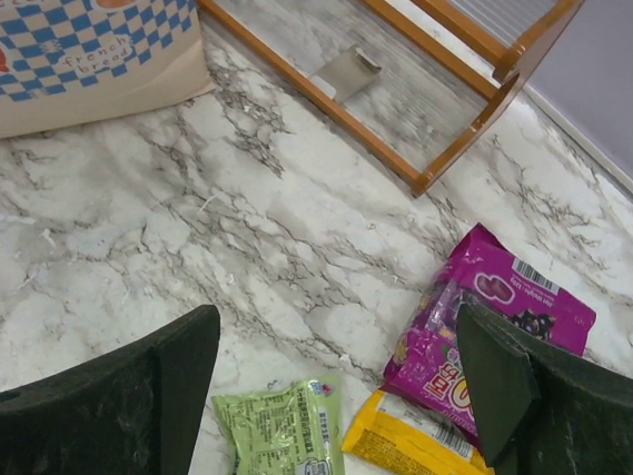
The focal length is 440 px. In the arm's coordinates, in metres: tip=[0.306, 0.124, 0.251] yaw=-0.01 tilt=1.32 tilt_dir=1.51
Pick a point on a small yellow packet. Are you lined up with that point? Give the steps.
Small yellow packet: pixel (394, 434)
Where the gripper would land if lowered straight down: (288, 399)
Offset right in the picture ~ 0.083 m
Offset up in the picture ~ -0.026 m
Picture right, in the arm's axes = (cos(yaw), sin(yaw)) = (cos(-0.01), sin(-0.01)) = (1.000, -0.010)
Picture up, in the arm's axes = (-sin(yaw), cos(yaw)) = (0.010, 1.000)
Move = offset right * picture right + offset up * picture up = 0.083 * (1.000, -0.010) + (-0.026) * (0.010, 1.000) = (0.083, -0.027) m
Target = tip + move = (0.306, 0.124) + (0.083, -0.027) = (0.389, 0.097) m
Length of the move = sqrt(0.083**2 + (-0.027)**2) = 0.087 m
Lined up (within 0.02 m)? 0.087 >= 0.02, so no
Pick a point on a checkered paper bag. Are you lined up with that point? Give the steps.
Checkered paper bag: pixel (90, 55)
Where the gripper would land if lowered straight down: (288, 399)
Offset right in the picture ~ -0.160 m
Offset up in the picture ~ 0.214 m
Picture right, in the arm's axes = (cos(yaw), sin(yaw)) = (cos(-0.01), sin(-0.01)) = (1.000, -0.010)
Picture up, in the arm's axes = (-sin(yaw), cos(yaw)) = (0.010, 1.000)
Move = offset right * picture right + offset up * picture up = -0.160 * (1.000, -0.010) + 0.214 * (0.010, 1.000) = (-0.158, 0.216) m
Target = tip + move = (0.306, 0.124) + (-0.158, 0.216) = (0.148, 0.340) m
Length of the move = sqrt((-0.158)**2 + 0.216**2) = 0.268 m
Lined up (within 0.02 m)? 0.268 >= 0.02, so no
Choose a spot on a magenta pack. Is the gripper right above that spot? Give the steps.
Magenta pack: pixel (481, 271)
Where the gripper would land if lowered straight down: (288, 399)
Offset right in the picture ~ 0.151 m
Offset up in the picture ~ 0.100 m
Picture right, in the arm's axes = (cos(yaw), sin(yaw)) = (cos(-0.01), sin(-0.01)) = (1.000, -0.010)
Picture up, in the arm's axes = (-sin(yaw), cos(yaw)) = (0.010, 1.000)
Move = offset right * picture right + offset up * picture up = 0.151 * (1.000, -0.010) + 0.100 * (0.010, 1.000) = (0.152, 0.098) m
Target = tip + move = (0.306, 0.124) + (0.152, 0.098) = (0.458, 0.222) m
Length of the move = sqrt(0.152**2 + 0.098**2) = 0.181 m
Lined up (within 0.02 m)? 0.181 >= 0.02, so no
